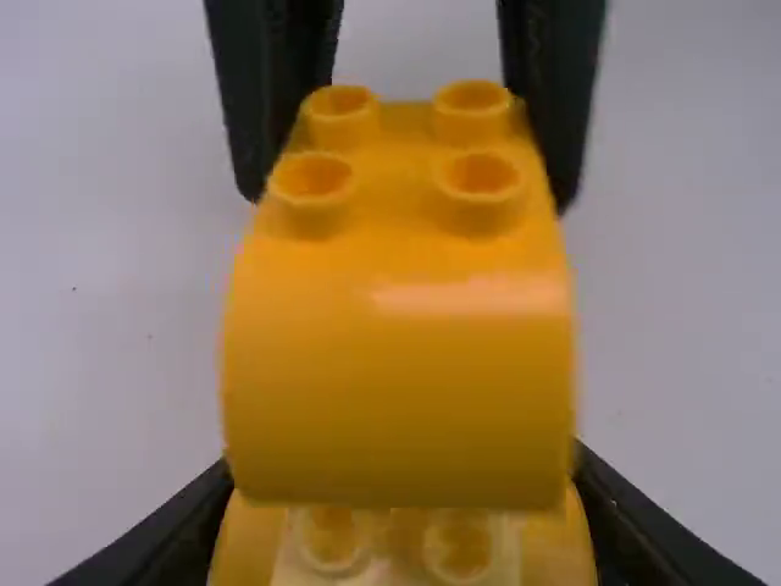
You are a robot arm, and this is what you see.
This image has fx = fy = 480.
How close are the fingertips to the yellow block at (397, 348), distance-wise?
around 58 mm
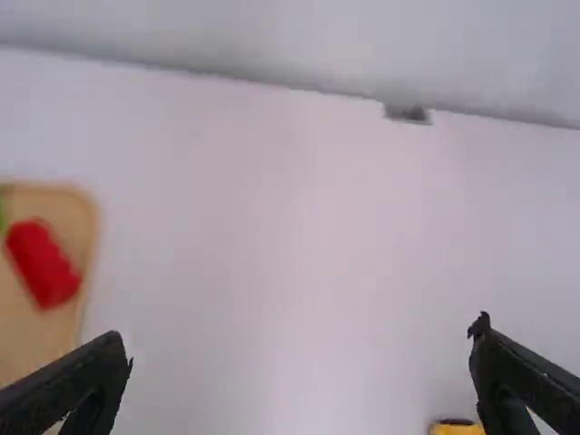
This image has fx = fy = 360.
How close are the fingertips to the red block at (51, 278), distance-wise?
around 248 mm
